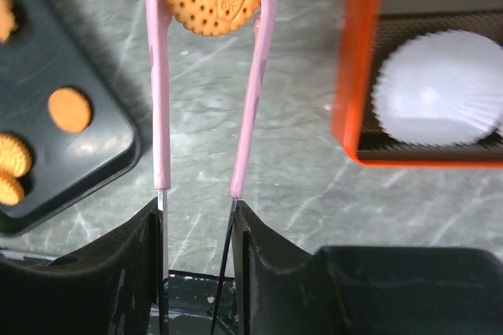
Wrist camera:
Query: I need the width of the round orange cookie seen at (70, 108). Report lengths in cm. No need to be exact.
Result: 4 centimetres.
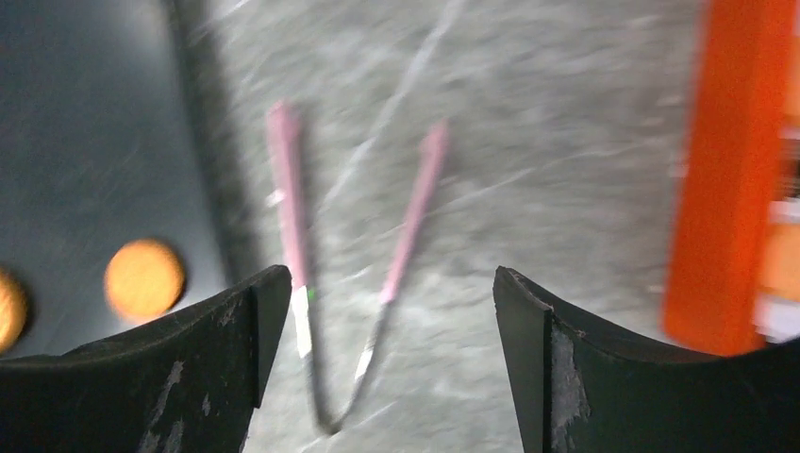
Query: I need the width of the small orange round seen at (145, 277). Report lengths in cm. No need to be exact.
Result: 5 centimetres.
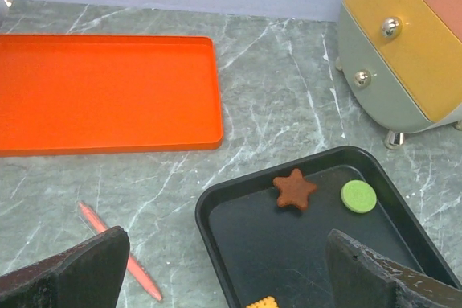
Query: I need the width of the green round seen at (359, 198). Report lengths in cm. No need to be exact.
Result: 5 centimetres.
